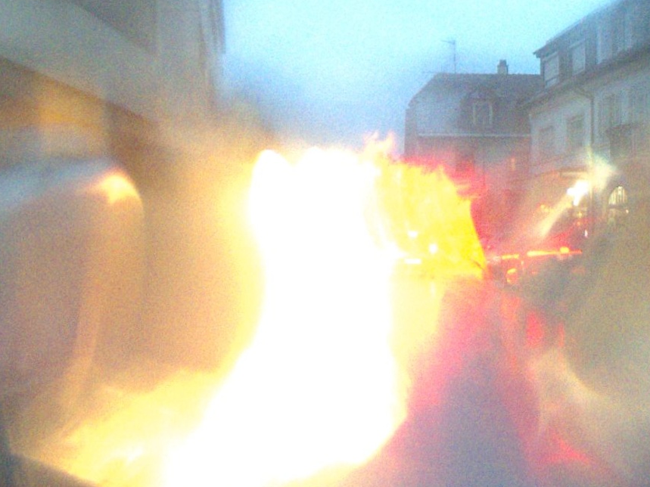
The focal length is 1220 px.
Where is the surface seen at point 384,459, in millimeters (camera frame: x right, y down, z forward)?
(394, 1344, 8011)

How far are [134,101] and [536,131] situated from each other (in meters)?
36.7

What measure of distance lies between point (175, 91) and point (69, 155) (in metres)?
5.20

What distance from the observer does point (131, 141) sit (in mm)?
24265

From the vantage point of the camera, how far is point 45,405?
531 inches

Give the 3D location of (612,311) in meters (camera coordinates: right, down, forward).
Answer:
(4.68, 1.05, 19.56)

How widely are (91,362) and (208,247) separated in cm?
4958

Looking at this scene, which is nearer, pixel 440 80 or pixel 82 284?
pixel 82 284

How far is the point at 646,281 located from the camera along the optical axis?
1936 cm

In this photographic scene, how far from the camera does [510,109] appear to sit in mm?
70753

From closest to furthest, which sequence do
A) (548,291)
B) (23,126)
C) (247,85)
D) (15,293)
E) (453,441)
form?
(453,441) → (15,293) → (23,126) → (548,291) → (247,85)

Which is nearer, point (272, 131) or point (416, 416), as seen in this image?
point (416, 416)

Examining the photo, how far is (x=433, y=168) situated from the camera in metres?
69.4

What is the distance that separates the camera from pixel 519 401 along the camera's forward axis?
35.2 feet

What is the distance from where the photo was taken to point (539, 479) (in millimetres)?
7449

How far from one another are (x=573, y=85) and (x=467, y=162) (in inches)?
827

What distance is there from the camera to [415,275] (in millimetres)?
39560

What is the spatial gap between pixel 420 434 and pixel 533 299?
19834 mm

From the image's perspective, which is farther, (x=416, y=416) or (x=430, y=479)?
(x=416, y=416)

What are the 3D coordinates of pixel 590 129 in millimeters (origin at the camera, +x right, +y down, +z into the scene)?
(10786, -4408, 48803)

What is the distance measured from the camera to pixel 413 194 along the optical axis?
69.5m

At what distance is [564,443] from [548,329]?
19945mm

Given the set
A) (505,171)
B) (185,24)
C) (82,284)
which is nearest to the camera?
(82,284)
